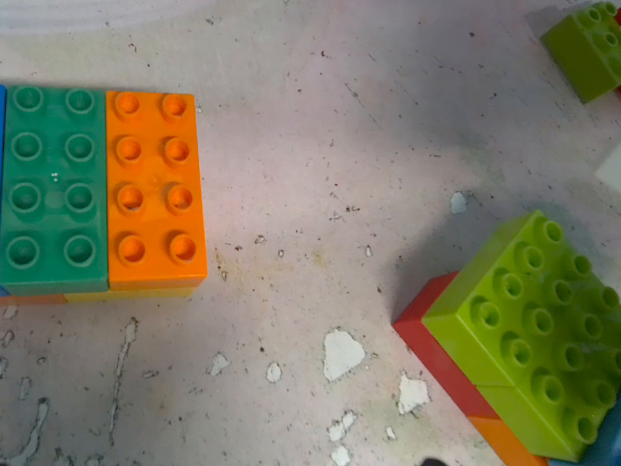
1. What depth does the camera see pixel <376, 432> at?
7.3in
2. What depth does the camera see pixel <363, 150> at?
8.7in
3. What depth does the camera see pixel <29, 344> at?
5.4in
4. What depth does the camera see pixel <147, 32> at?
7.4in
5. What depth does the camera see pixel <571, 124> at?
11.2in
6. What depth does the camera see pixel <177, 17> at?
7.8in
